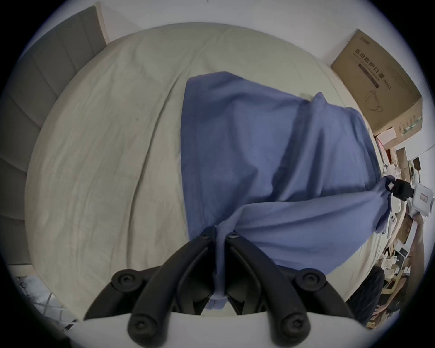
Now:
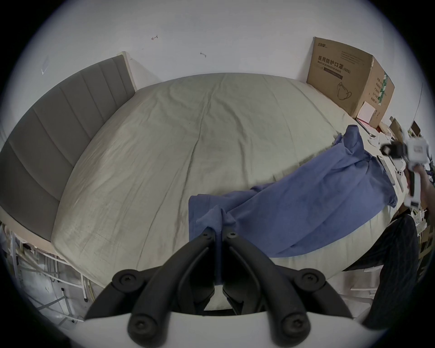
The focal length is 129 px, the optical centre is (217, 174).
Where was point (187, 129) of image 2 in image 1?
[125, 135]
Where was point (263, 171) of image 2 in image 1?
hidden
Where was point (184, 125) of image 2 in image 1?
[123, 121]
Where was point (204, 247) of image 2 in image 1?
on the gripper
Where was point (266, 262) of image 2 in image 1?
on the gripper
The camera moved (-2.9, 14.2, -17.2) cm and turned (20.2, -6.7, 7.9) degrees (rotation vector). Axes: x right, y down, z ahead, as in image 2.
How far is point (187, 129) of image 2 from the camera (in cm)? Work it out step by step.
Match in image 1: (125, 135)
Lens distortion: too large to triangulate
Depth by eye ≈ 33.8 cm
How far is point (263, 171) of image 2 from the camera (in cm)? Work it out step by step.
Match in image 1: hidden, so can't triangulate
Depth by eye ≈ 24.6 cm
